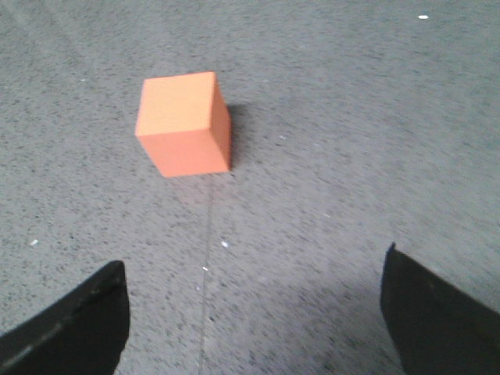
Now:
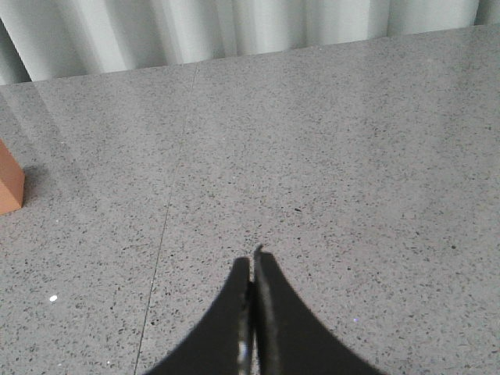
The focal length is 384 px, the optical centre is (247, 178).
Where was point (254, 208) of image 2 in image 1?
[309, 182]
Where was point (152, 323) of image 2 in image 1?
[209, 317]
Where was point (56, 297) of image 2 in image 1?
hidden
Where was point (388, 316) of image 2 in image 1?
hidden
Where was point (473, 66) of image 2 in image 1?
out of view
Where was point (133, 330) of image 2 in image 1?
[191, 325]
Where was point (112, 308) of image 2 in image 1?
[166, 297]
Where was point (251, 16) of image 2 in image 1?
out of view
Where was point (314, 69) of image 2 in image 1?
out of view
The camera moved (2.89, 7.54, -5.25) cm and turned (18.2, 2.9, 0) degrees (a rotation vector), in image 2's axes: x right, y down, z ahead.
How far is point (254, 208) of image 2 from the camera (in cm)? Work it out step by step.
Match in image 1: (309, 182)
Lens distortion: small
With the camera's turn undone = (309, 182) rotated by (-18.2, -2.9, 0) degrees = (292, 308)
Shift in y = 308 - 208 = 100 px
Pixels from centre = 308 - 178 = 130 px
Depth = (focal length * move down - pixels from centre * move ahead) / shift = (384 * 7.54 - 130 * (-5.25)) / 100 = (2895.36 - (-682.5)) / 100 = 3577.86 / 100 = 35.8 cm
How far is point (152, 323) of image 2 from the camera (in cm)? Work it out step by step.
Match in image 1: (209, 317)
Lens distortion: small
With the camera's turn undone = (209, 317) rotated by (-18.2, -2.9, 0) degrees = (180, 481)
Shift in y = 481 - 323 = 158 px
Pixels from centre = 481 - 178 = 303 px
Depth = (focal length * move down - pixels from centre * move ahead) / shift = (384 * 7.54 - 303 * (-5.25)) / 158 = (2895.36 - (-1590.75)) / 158 = 4486.11 / 158 = 28.4 cm
